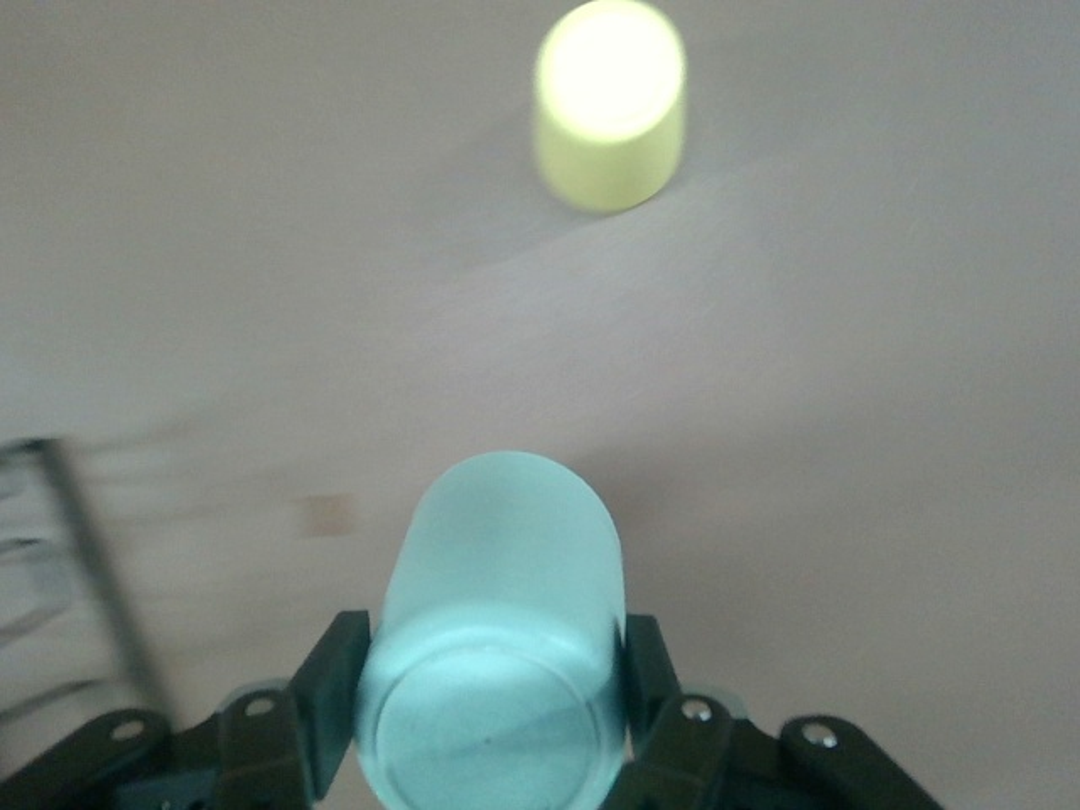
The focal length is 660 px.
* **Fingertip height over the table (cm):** 19.1
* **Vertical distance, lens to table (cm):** 34.8
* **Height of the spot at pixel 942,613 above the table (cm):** 0.0
